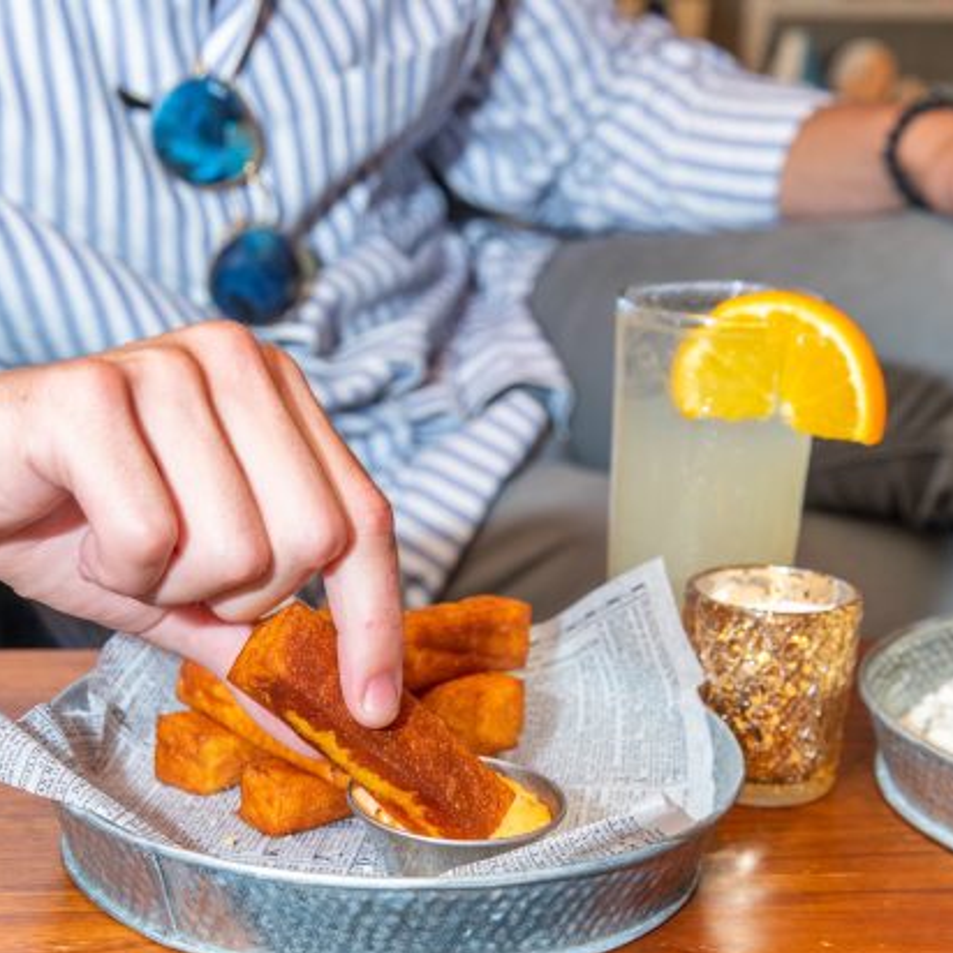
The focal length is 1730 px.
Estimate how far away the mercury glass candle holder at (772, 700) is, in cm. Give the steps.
Edge pixels: (772, 564), (772, 807)
Real size ≈ 9.8 cm
Apparent size = 807 - 564 = 243 px
Depth = focal length × real size / apparent size = 1730 × 9.8 / 243 = 69.8 cm
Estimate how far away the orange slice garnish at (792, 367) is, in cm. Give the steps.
Edge pixels: (670, 362), (888, 396)
Real size ≈ 9.9 cm
Apparent size = √((888 - 670)² + (396 - 362)²) = 221 px
Depth = focal length × real size / apparent size = 1730 × 9.9 / 221 = 77.5 cm
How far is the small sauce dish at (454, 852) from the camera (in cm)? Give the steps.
Edge pixels: (369, 836), (565, 797)
Real size ≈ 6.9 cm
Apparent size = √((565 - 369)² + (836 - 797)²) = 200 px
Depth = focal length × real size / apparent size = 1730 × 6.9 / 200 = 59.7 cm
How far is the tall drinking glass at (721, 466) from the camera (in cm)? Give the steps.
Edge pixels: (690, 283), (678, 601)
Real size ≈ 15.7 cm
Apparent size = √((690 - 678)² + (601 - 283)²) = 318 px
Depth = focal length × real size / apparent size = 1730 × 15.7 / 318 = 85.4 cm
